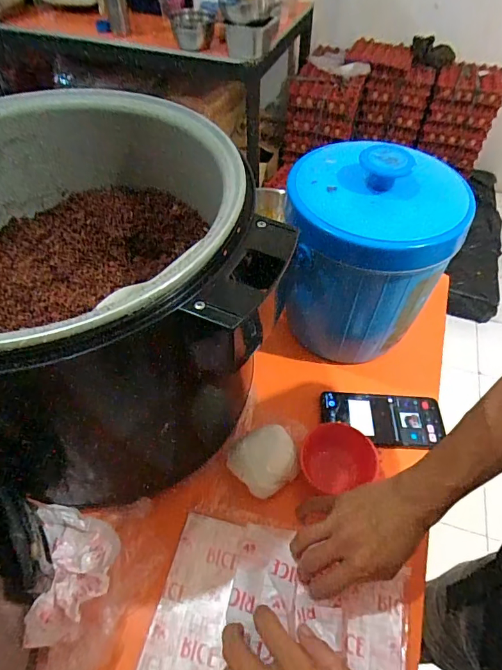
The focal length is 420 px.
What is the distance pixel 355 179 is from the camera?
49.7 centimetres

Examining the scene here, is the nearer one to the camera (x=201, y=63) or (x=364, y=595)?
(x=364, y=595)

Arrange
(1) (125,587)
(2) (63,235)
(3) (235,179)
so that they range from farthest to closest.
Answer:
1. (2) (63,235)
2. (1) (125,587)
3. (3) (235,179)

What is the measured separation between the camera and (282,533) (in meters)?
0.475

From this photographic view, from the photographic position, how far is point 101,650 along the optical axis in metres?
0.409

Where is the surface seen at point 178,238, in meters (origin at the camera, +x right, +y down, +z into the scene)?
(-0.092, -0.123, 0.533)

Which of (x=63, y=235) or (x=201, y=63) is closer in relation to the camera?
(x=63, y=235)

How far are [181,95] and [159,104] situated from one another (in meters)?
2.054

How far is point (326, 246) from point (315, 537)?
0.305m

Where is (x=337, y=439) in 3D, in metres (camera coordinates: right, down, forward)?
(0.105, 0.127, 0.517)

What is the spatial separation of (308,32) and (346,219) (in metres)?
2.045

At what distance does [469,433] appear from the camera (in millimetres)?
387

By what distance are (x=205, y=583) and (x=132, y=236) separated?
42.6 cm

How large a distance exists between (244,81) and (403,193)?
1886mm

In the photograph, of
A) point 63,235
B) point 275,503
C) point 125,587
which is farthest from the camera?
point 63,235

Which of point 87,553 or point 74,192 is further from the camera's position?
point 74,192

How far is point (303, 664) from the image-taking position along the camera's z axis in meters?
0.332

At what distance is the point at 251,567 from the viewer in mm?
453

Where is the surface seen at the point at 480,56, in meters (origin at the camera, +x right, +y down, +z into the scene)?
(1.146, -1.394, 2.093)

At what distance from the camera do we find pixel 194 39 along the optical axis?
1.851m

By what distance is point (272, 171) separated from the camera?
2.080 metres

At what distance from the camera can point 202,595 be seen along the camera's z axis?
1.481 ft

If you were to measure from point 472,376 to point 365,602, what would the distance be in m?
1.450
